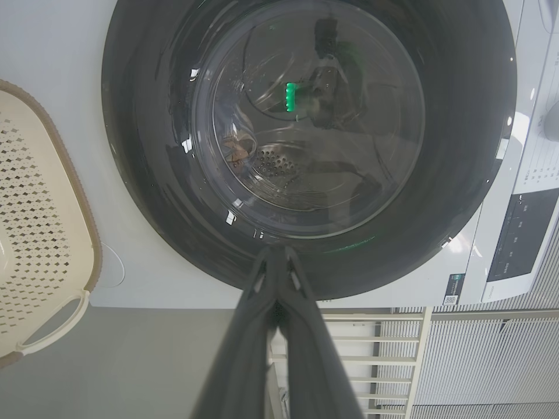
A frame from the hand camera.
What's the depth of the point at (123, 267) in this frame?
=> The point at (123, 267) sits 477 mm from the camera.
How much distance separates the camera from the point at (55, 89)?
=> From where the picture was taken, the point at (55, 89) is about 354 mm away.
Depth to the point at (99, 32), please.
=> The distance from the camera to the point at (99, 32) is 318 mm.
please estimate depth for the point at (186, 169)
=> The picture puts the point at (186, 169) at a depth of 363 mm.
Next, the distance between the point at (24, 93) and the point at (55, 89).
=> Going straight from the point at (24, 93) to the point at (55, 89) covers 43 mm.
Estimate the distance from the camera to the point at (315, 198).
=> The distance from the camera to the point at (315, 198) is 397 mm.
